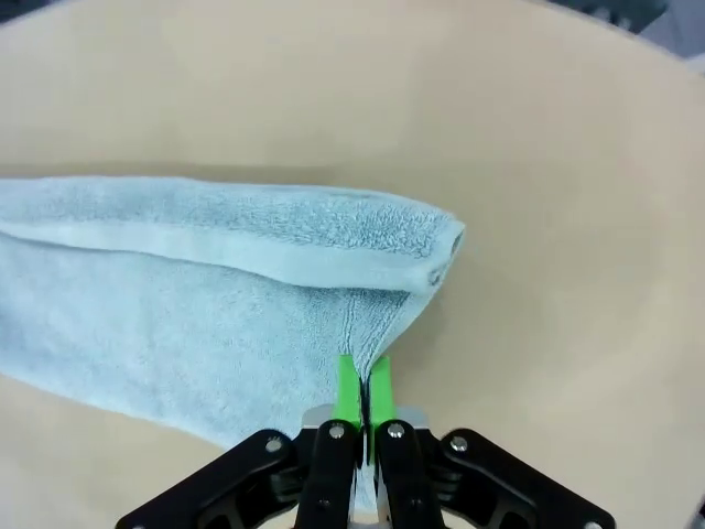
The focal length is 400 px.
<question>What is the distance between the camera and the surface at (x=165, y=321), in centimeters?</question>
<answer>20.2 centimeters</answer>
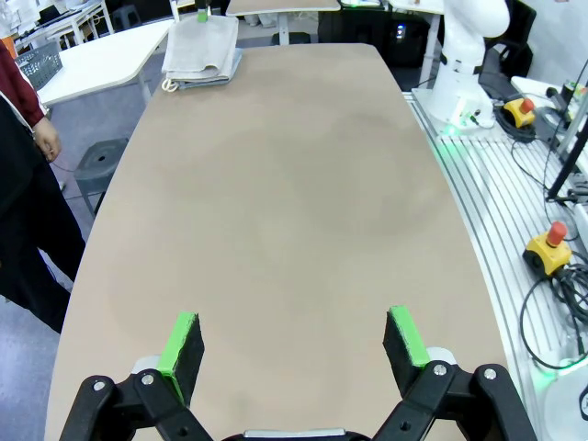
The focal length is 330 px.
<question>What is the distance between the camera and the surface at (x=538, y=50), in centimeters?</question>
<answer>204.4 centimeters</answer>
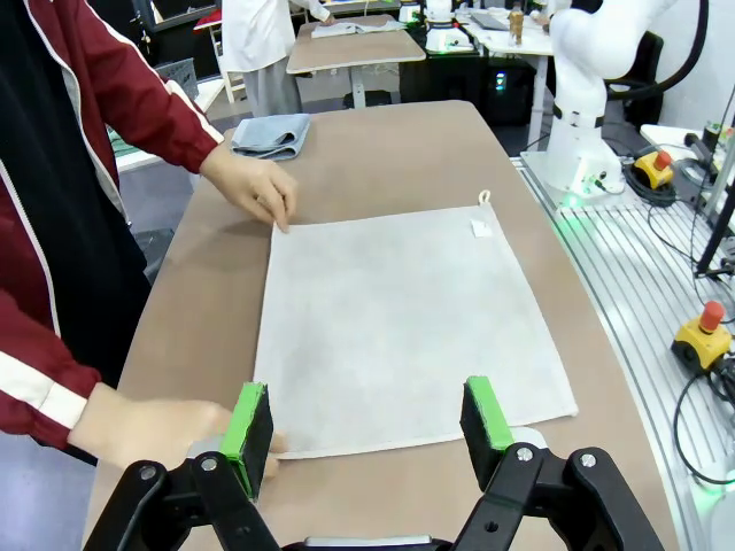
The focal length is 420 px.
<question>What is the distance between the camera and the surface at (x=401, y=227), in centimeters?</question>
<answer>60.5 centimeters</answer>
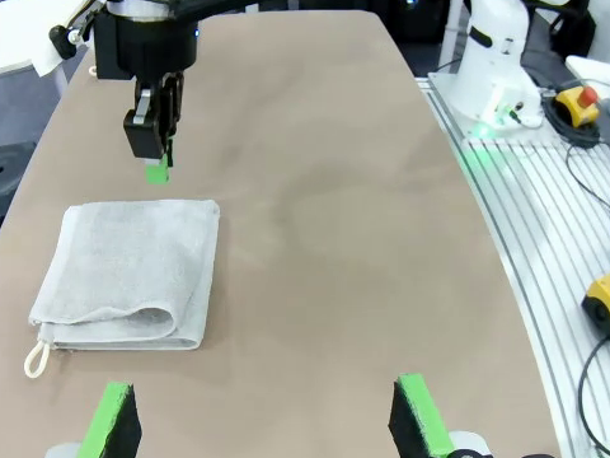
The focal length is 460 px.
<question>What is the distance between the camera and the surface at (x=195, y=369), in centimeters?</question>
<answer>39.1 centimeters</answer>
